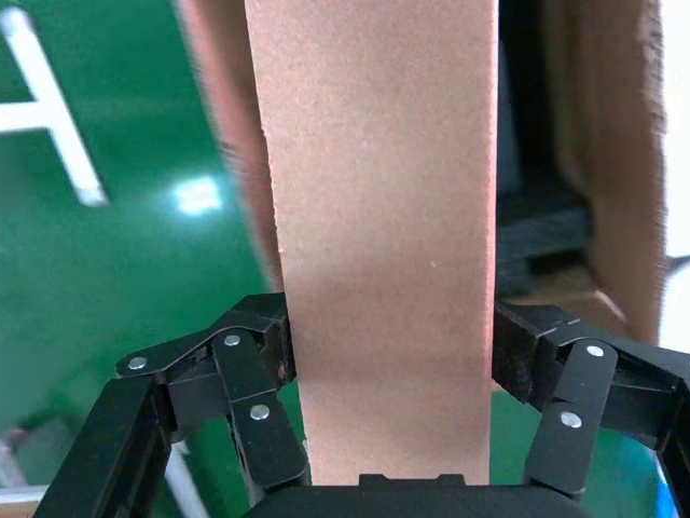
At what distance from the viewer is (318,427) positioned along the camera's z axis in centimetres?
14.5

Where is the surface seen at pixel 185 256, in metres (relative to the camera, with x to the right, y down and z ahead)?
(-0.391, -0.006, 1.156)

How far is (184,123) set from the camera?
39.54 inches

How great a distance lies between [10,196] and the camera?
1167 millimetres

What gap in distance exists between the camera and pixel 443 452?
141mm

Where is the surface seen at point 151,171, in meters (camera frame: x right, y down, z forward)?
(-0.439, -0.199, 1.066)

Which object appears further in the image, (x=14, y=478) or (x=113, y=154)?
(x=14, y=478)

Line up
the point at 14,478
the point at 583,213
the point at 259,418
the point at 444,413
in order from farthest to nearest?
the point at 14,478 → the point at 583,213 → the point at 444,413 → the point at 259,418

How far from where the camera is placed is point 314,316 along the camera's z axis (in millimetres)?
131

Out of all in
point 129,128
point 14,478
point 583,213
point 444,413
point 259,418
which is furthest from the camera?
point 14,478

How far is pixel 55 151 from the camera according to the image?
1084 millimetres

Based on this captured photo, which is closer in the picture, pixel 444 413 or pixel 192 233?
pixel 444 413

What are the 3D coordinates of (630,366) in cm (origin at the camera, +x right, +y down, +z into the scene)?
(6.9, 2.6, 11.2)

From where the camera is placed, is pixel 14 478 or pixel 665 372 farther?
pixel 14 478

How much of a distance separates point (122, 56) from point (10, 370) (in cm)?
106.2

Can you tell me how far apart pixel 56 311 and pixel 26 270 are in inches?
5.32

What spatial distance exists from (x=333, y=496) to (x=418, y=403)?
0.07 metres

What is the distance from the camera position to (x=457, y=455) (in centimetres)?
14.1

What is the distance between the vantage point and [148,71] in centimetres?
97.0

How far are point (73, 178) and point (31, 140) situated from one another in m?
0.12

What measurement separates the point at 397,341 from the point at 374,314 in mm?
10

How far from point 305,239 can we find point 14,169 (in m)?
1.30

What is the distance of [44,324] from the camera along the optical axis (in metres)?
1.33
